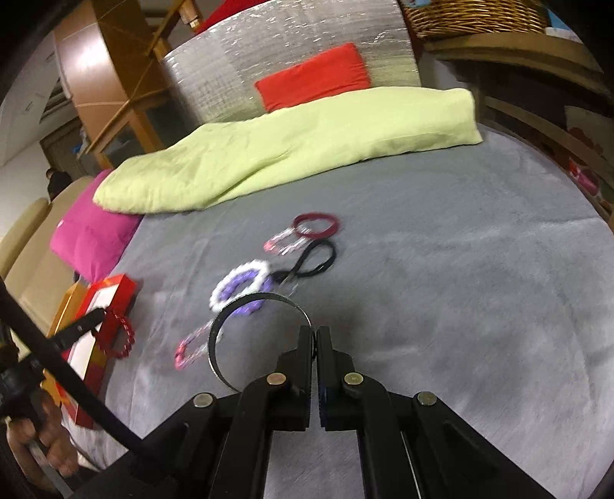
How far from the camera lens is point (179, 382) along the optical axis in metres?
0.18

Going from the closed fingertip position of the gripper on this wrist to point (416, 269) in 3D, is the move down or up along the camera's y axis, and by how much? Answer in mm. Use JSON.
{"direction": "up", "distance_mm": 38}

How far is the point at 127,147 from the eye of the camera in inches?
27.97

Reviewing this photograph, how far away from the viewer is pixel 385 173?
0.988ft

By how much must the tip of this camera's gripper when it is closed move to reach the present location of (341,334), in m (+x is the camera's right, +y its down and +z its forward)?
(0.022, 0.011, 0.039)

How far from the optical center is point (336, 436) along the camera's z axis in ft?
0.39

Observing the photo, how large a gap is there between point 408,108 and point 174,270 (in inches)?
17.80

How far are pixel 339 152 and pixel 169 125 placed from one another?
3.041ft

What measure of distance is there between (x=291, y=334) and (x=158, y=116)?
43.38 inches

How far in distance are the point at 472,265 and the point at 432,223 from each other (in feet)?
0.21

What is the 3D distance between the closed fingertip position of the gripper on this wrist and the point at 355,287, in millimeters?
77

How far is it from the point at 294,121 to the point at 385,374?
44.4 centimetres

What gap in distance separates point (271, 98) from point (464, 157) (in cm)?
74.2

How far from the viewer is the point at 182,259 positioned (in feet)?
1.09

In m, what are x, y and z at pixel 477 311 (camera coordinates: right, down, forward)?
(0.125, 0.030, 0.143)

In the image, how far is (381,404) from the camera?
65 millimetres

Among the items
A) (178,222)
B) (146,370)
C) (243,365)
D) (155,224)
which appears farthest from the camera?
(155,224)

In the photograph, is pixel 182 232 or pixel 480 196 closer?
pixel 480 196

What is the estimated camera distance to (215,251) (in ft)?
1.01

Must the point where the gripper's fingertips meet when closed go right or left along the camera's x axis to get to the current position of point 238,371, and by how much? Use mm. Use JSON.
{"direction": "left", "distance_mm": 60}

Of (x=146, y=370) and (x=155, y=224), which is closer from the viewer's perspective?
(x=146, y=370)

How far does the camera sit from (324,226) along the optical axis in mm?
260

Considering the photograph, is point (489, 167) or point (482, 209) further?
point (489, 167)

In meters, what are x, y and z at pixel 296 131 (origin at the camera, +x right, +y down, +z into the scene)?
(-0.025, -0.252, 0.376)

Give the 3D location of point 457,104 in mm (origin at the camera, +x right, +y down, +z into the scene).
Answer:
(235, -267, 253)

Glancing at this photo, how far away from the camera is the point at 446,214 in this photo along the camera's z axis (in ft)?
0.71

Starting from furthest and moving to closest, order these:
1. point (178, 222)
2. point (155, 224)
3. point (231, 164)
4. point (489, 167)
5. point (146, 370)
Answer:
point (155, 224) > point (178, 222) > point (231, 164) > point (489, 167) > point (146, 370)
